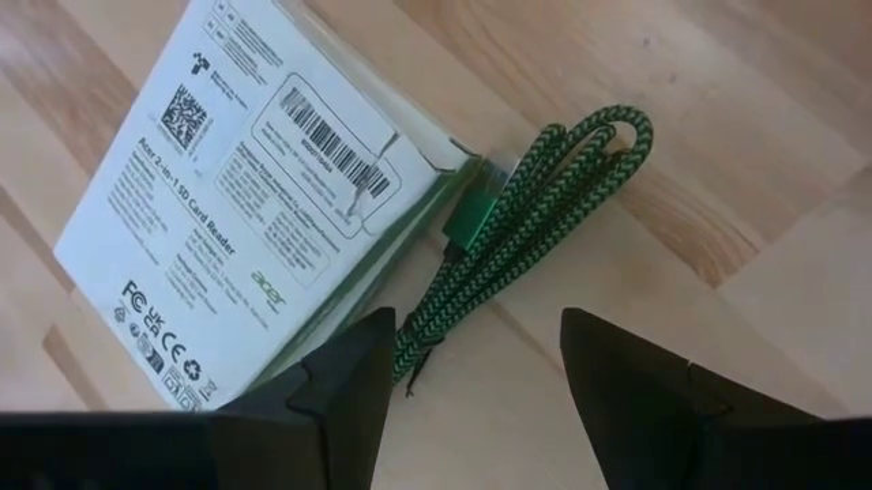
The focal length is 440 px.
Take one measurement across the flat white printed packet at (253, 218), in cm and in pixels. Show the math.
Real span ≈ 8.9 cm
Edge pixels: (127, 116), (360, 305)
Span in the image = √((360 - 127)² + (305 - 116)²) = 300 px
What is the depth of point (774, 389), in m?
0.112
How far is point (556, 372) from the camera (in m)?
0.130
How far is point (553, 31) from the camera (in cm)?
12.1
